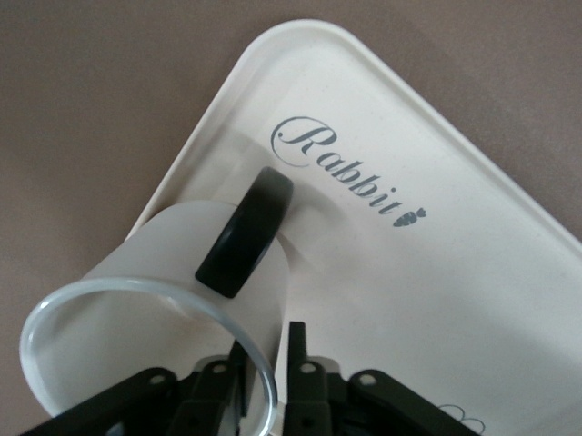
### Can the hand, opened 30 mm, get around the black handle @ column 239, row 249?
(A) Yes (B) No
A

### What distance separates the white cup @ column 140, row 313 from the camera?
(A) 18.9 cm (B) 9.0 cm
A

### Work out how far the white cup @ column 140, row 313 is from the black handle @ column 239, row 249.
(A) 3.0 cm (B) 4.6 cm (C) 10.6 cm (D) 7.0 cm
C

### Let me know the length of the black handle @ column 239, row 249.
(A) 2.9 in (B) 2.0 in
B

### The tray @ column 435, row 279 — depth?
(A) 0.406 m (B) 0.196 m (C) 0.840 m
B

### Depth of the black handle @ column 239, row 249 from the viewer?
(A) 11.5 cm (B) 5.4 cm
A

